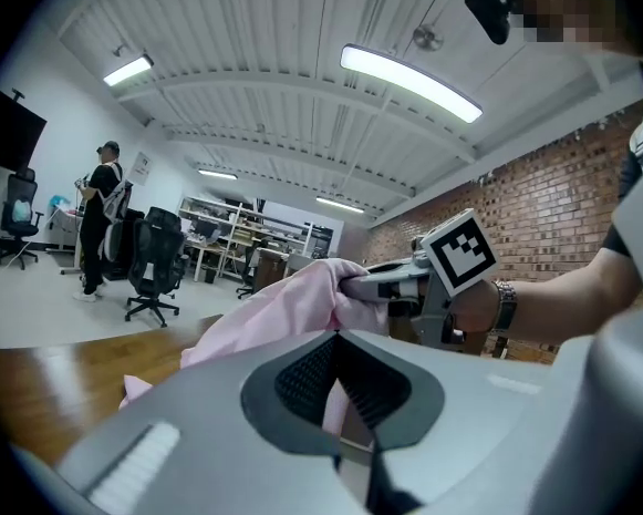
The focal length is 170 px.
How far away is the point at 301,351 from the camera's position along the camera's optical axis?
79mm

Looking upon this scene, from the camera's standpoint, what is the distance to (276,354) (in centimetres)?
7.7

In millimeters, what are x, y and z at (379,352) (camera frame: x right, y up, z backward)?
(28, -48, -75)

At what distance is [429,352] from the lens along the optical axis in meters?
0.067

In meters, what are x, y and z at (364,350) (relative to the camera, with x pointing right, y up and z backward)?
(0.021, -0.048, -0.079)

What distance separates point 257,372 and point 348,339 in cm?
5.4

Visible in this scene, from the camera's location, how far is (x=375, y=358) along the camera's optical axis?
0.232ft

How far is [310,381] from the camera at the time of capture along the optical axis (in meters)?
0.080

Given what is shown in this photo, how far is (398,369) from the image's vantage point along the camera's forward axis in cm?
5.8

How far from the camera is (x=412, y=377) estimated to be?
52 mm

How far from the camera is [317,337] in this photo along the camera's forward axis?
98 millimetres

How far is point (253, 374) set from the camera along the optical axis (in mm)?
59

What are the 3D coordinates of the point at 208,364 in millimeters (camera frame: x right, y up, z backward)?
(-51, -48, -62)
